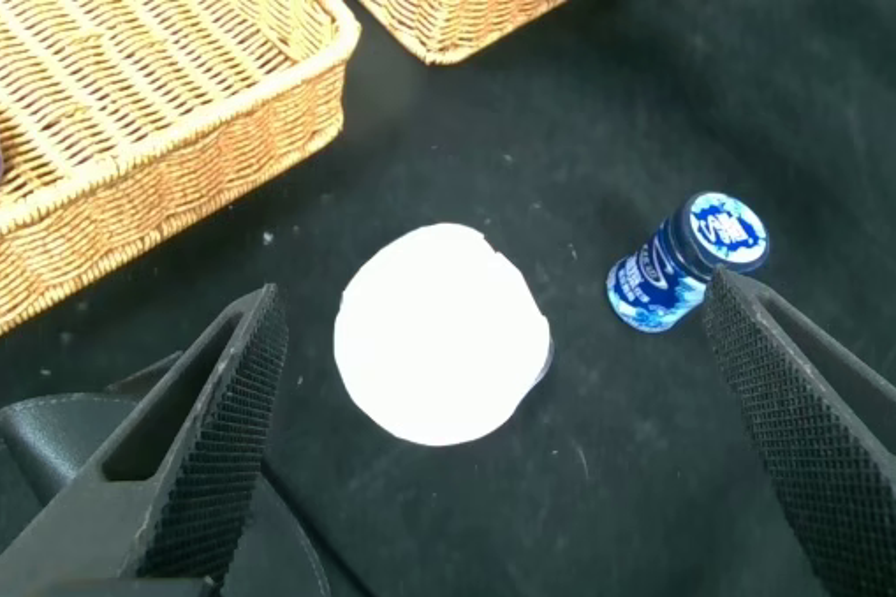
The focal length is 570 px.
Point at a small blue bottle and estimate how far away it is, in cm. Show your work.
Location: (712, 235)
Endpoints: (615, 308), (752, 212)
Span in the image = √((752 − 615)² + (308 − 212)²) = 167 px
True span ≈ 8.6 cm
Depth = focal length × true span / span in the image = 570 × 8.6 / 167 = 29.4 cm
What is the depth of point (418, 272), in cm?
27.4
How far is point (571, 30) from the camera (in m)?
0.42
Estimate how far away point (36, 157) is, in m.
0.27
